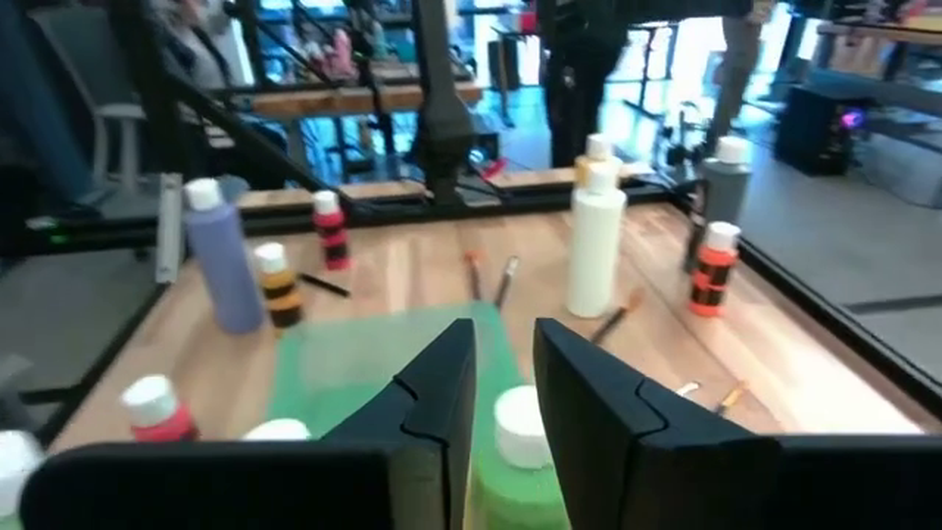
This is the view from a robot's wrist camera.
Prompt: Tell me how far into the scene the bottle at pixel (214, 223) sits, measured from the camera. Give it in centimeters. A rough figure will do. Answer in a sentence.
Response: In camera coordinates, the bottle at pixel (214, 223) has a depth of 45 centimeters.

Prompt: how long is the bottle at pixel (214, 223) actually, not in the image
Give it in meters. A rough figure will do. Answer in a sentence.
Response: The real-world length of the bottle at pixel (214, 223) comes to approximately 0.17 meters.

